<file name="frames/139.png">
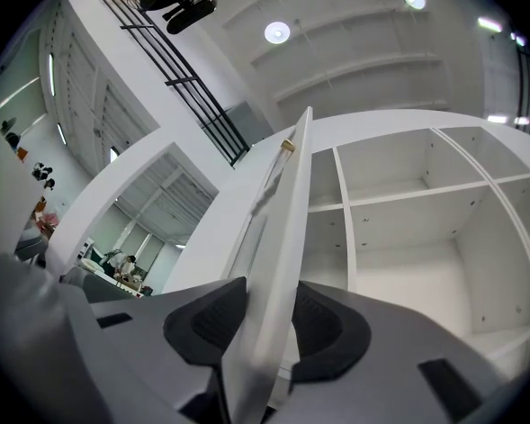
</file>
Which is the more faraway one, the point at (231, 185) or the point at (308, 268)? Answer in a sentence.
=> Seen from the camera, of the point at (231, 185) and the point at (308, 268) the further one is the point at (231, 185).
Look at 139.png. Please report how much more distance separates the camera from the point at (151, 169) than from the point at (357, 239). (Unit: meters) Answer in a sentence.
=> Relative to the point at (357, 239), the point at (151, 169) is further back by 1.66 m.
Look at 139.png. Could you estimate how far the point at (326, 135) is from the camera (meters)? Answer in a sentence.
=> The camera is separated from the point at (326, 135) by 1.16 m.
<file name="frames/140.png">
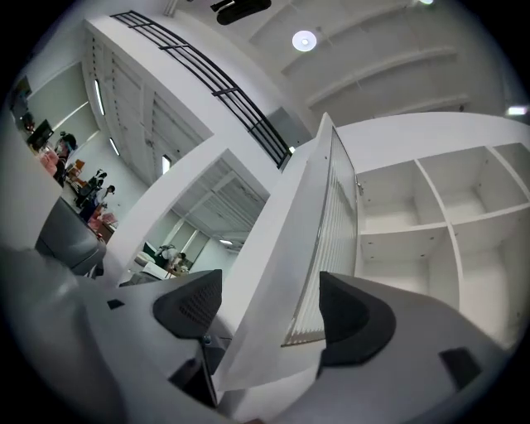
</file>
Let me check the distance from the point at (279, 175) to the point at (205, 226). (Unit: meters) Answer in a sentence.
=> A straight line from the point at (279, 175) to the point at (205, 226) would be 5.04 m long.
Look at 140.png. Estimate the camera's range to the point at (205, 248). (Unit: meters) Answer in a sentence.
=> The depth of the point at (205, 248) is 5.97 m.
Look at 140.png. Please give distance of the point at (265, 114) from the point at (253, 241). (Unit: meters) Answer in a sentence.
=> The point at (253, 241) lies at a distance from the point at (265, 114) of about 2.75 m.
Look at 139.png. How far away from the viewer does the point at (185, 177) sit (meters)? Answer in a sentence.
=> From the look of it, the point at (185, 177) is 1.95 m from the camera.
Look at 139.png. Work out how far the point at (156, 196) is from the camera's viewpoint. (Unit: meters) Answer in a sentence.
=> The point at (156, 196) has a depth from the camera of 2.48 m.
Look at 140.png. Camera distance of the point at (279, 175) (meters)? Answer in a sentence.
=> Looking through the camera, the point at (279, 175) is about 1.82 m away.
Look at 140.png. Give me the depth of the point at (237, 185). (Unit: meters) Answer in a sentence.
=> The depth at the point at (237, 185) is 2.19 m.
